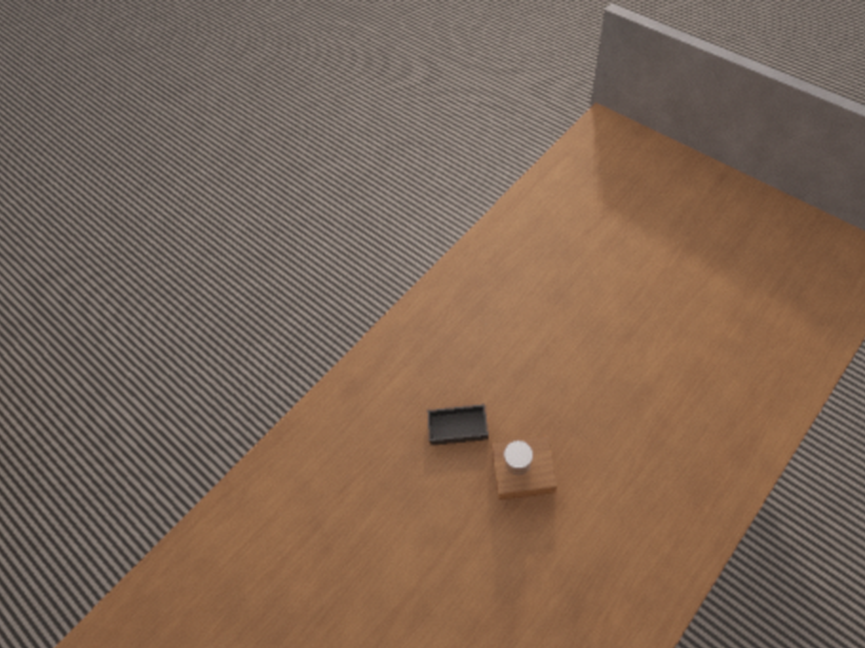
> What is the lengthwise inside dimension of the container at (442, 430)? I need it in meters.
0.080 m
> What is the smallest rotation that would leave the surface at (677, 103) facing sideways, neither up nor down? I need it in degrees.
0°
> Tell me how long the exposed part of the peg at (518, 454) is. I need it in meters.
0.040 m
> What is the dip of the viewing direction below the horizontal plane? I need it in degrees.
59°
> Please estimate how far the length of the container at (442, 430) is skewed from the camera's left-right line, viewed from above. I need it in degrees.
3°
